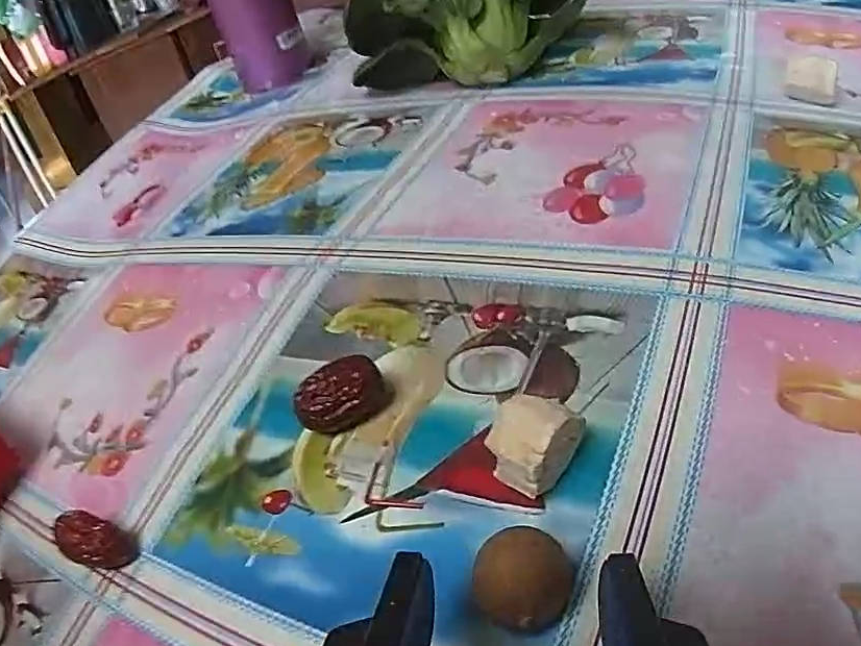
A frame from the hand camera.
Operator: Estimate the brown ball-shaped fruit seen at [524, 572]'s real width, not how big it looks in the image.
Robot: 22 millimeters.
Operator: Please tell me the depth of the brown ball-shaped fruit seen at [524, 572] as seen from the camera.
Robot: 129 millimeters.
